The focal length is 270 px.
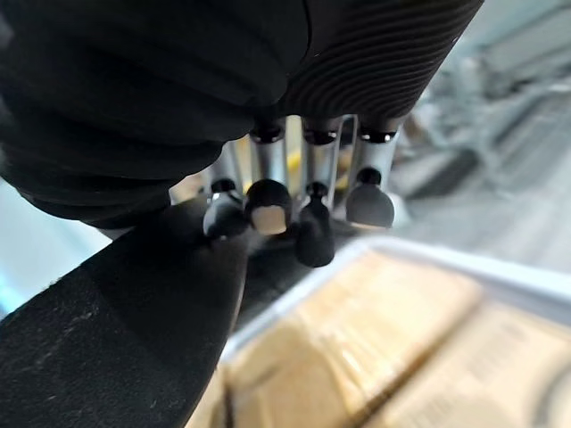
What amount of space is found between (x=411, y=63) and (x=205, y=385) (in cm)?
10.6

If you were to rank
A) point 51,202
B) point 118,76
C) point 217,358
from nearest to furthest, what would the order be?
point 118,76 < point 51,202 < point 217,358

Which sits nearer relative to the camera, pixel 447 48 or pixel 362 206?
pixel 447 48

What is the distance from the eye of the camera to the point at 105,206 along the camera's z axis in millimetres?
74

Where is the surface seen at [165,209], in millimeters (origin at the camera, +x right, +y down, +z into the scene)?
(-45, -6, 108)

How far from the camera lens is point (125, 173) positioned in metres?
0.056

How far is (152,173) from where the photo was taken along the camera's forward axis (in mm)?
59

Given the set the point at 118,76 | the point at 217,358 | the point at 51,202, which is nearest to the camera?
the point at 118,76

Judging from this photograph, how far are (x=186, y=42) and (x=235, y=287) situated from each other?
0.294ft

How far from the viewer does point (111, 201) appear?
0.219ft

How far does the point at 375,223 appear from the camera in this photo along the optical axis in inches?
4.76

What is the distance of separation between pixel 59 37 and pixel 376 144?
3.99 inches

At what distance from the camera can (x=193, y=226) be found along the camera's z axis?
0.112 meters

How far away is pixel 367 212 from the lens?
0.120m

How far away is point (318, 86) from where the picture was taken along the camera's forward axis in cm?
7.8

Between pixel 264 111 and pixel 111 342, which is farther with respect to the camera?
pixel 264 111

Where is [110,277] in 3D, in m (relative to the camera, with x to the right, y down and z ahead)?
(-0.046, 0.015, 0.074)

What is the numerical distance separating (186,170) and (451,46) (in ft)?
0.239

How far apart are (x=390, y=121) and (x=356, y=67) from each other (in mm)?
34

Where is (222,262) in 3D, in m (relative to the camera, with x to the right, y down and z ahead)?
(-0.024, 0.016, 0.113)

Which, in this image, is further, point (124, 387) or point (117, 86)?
point (124, 387)

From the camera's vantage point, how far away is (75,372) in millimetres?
68

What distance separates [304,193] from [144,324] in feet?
0.289
